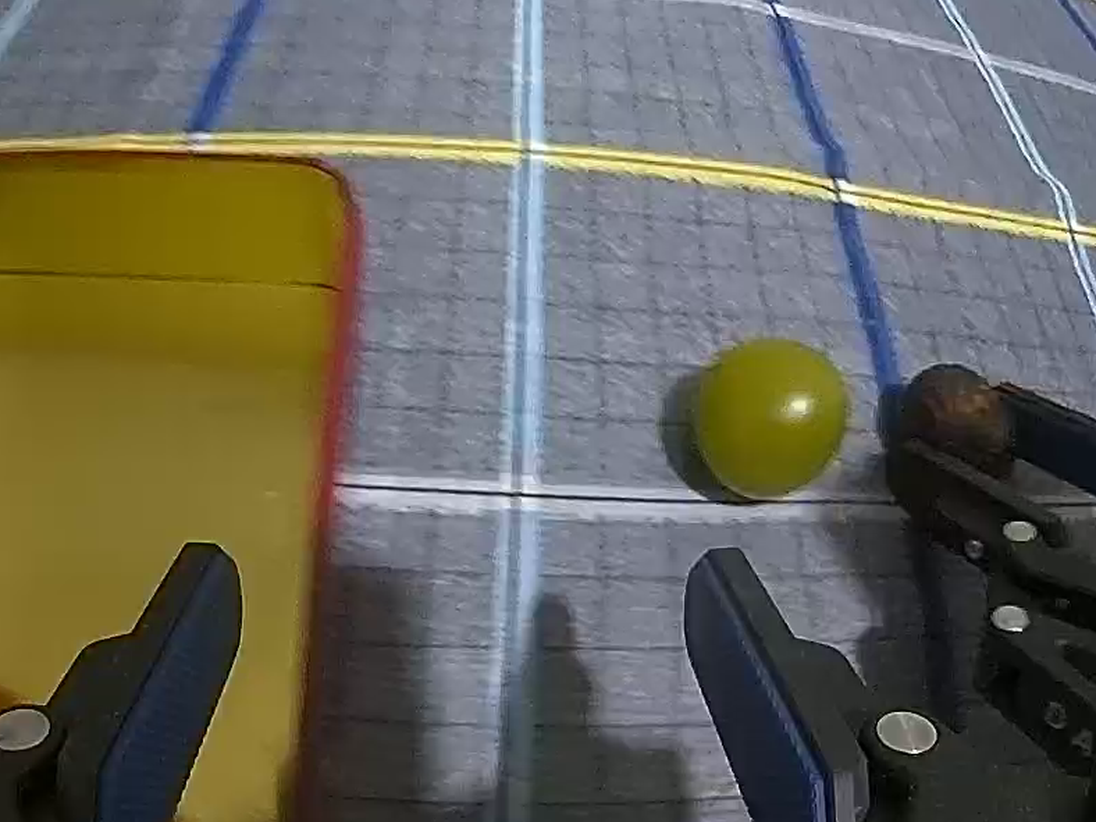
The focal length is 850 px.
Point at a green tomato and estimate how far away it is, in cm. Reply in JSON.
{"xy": [768, 401], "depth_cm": 17.6}
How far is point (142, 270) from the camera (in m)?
0.22
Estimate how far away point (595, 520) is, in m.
0.19
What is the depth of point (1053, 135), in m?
0.29
